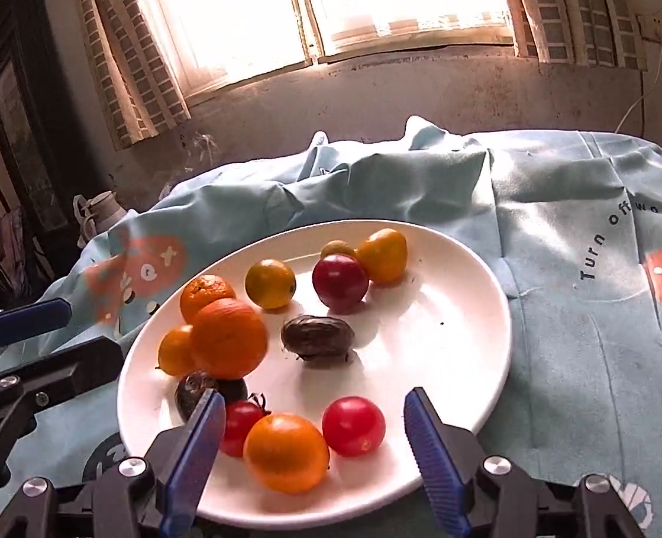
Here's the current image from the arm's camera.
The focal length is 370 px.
**which one is more distant the spot at pixel (x=344, y=21) or the spot at pixel (x=154, y=174)**
spot at pixel (x=154, y=174)

**What's the straight distance from the spot at pixel (x=224, y=38) over to the spot at pixel (x=344, y=21) (mm)? Just the number.**
395

**How far into the scene is the spot at pixel (x=412, y=141), counting from the camera (mm)? Just the number.**
460

**At what distance from the camera does the spot at pixel (x=306, y=340) appear (mm)? Just the number.**
212

**how far away is the spot at pixel (x=312, y=292) from the camera in this shot
Measure in mm. Just the number.**
286

